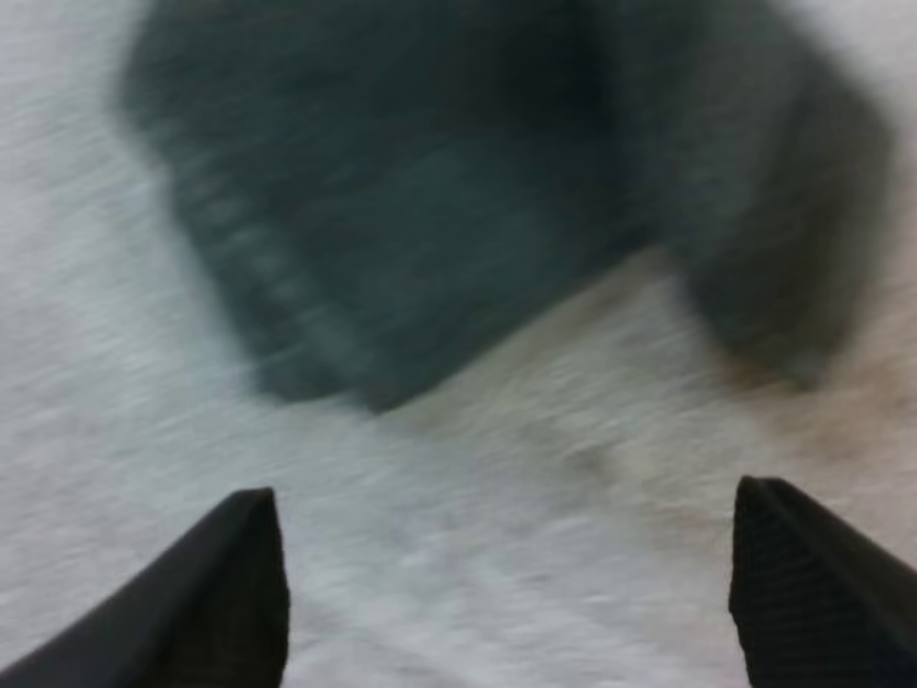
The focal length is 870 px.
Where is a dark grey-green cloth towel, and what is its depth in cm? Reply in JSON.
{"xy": [406, 172], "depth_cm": 25.6}
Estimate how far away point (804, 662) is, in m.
0.10
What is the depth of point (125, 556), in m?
0.26
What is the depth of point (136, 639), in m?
0.07
